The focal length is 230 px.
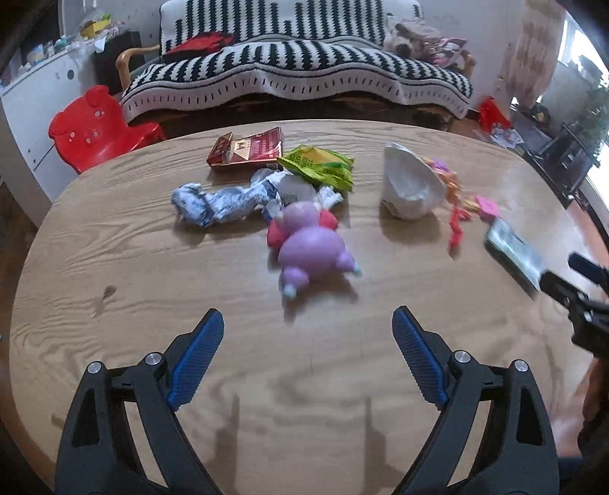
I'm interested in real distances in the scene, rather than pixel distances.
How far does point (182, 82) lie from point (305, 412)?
1.00m

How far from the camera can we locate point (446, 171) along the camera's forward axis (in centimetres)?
25.6

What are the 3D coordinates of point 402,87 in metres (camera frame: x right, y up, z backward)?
(0.401, 0.659, -0.744)

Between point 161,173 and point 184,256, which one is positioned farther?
point 161,173

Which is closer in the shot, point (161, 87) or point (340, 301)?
point (340, 301)

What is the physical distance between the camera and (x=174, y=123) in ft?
2.49

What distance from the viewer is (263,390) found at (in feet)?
0.47

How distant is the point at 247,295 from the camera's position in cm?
18.4

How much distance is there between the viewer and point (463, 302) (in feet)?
0.60

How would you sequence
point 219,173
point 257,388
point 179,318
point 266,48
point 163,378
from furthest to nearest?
point 266,48
point 219,173
point 179,318
point 257,388
point 163,378

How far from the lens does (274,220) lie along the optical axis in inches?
7.44

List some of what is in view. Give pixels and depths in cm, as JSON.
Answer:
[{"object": "purple toy", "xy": [310, 248], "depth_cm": 17.2}]

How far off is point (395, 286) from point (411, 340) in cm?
11.2

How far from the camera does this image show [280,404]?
0.452 feet

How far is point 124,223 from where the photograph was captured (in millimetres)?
223

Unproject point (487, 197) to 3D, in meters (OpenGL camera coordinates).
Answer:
(0.275, 0.074, -0.271)

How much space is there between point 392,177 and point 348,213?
60 millimetres

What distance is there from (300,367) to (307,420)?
4.2 cm
